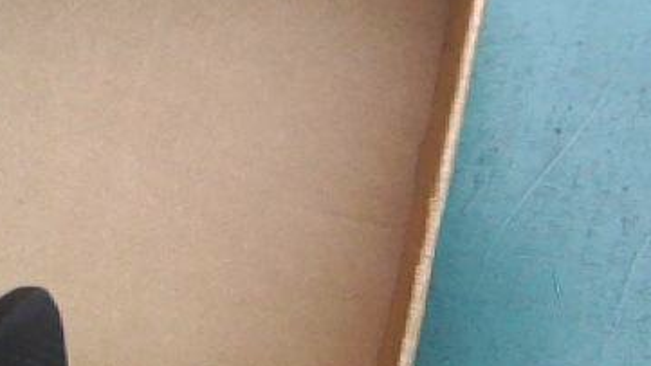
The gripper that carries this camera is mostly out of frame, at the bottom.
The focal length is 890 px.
How far forward, along the gripper's axis, is the box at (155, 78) from the tips of the jaws? I need it in mm.
215mm.
Operator check: the box left or right of TCP?
Left.
